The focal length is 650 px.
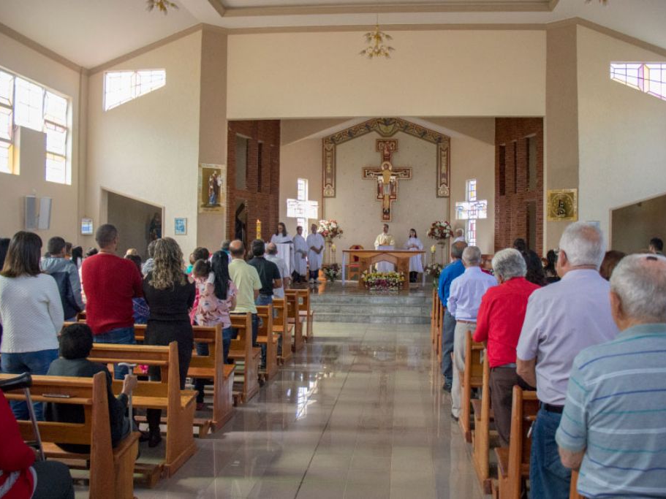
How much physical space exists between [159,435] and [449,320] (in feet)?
11.2

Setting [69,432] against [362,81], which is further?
[362,81]

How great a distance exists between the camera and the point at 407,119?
66.4ft

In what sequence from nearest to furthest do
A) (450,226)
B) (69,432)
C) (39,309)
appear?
(69,432)
(39,309)
(450,226)

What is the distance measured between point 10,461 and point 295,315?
7521 mm

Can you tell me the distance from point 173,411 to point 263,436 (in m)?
1.12

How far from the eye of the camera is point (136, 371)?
5.58 metres

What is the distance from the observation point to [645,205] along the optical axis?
1606 centimetres

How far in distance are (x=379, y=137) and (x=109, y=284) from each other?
16728 mm

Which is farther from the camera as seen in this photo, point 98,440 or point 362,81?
point 362,81

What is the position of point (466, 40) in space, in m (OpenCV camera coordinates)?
(2.92, -4.59, 14.16)

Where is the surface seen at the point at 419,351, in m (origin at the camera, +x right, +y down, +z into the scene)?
(1.32, 1.57, 9.90)

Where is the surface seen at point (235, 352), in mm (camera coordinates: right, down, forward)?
(-1009, 1070, 6734)

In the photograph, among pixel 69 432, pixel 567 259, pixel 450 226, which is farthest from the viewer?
pixel 450 226

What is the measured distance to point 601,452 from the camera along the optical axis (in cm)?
190

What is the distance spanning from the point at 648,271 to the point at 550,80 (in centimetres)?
1300

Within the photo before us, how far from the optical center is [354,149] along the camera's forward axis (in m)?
20.9

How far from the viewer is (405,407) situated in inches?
257

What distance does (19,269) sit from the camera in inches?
163

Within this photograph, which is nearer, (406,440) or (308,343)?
(406,440)

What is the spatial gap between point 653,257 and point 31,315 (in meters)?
3.64

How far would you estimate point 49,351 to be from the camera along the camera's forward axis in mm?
4289

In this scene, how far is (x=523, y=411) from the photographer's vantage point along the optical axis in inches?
128
